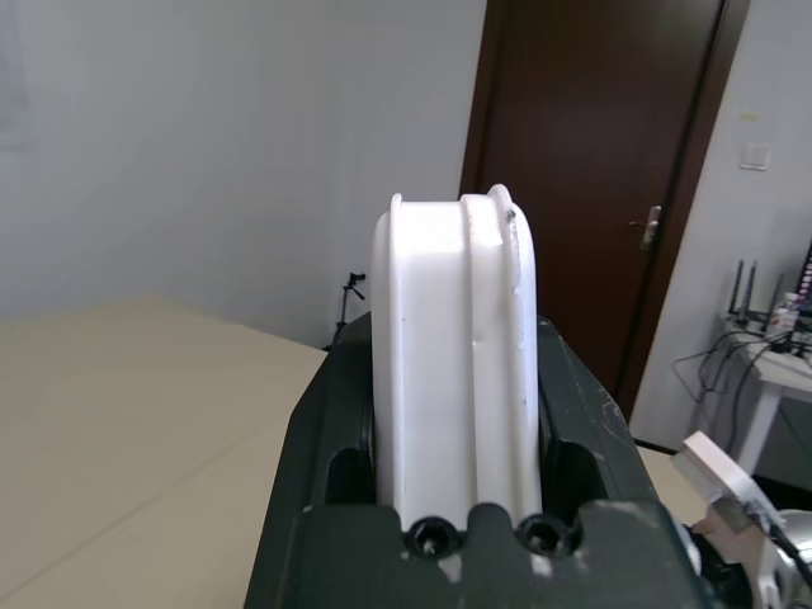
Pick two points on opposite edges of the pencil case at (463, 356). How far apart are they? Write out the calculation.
True span ≈ 2.7 cm
Edge pixels: (373, 359), (536, 354)
Apparent span = √((536 − 373)² + (359 − 354)²) = 163 px
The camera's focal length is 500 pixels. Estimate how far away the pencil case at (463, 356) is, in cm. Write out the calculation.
Depth = focal length × true span ÷ apparent span = 500 × 2.7 ÷ 163 = 8.3 cm
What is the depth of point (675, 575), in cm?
5.7
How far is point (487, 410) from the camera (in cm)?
8.1
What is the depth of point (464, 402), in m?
0.082
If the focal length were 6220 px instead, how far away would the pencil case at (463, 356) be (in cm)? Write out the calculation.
Depth = focal length × true span ÷ apparent span = 6220 × 2.7 ÷ 163 = 103.0 cm
